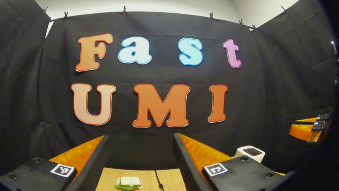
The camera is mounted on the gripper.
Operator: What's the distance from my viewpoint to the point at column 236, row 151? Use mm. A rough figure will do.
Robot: 891 mm
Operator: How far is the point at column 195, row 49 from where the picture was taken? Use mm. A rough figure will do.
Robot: 887 mm
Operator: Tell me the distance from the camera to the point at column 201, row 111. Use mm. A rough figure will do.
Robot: 895 mm
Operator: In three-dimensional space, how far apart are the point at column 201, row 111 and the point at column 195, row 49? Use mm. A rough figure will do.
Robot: 484 mm
